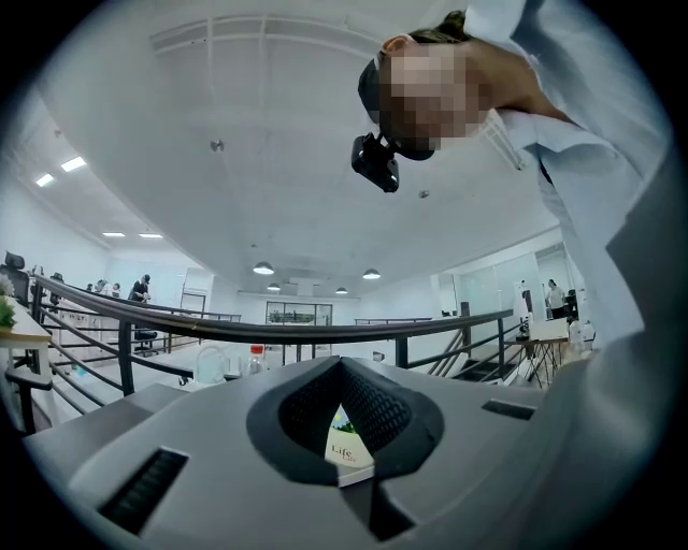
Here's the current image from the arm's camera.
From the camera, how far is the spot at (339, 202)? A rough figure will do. about 3.6 meters
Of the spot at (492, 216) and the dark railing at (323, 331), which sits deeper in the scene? the spot at (492, 216)
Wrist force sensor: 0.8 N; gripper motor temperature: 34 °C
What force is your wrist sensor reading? My wrist force sensor is reading 0.8 N.
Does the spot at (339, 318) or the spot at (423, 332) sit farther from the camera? the spot at (339, 318)
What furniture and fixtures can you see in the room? Railings, office chairs, tables and ceiling lights.
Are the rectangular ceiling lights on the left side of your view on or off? The rectangular ceiling lights on the left are on.
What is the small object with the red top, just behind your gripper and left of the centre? It is a bottle with a red cap.
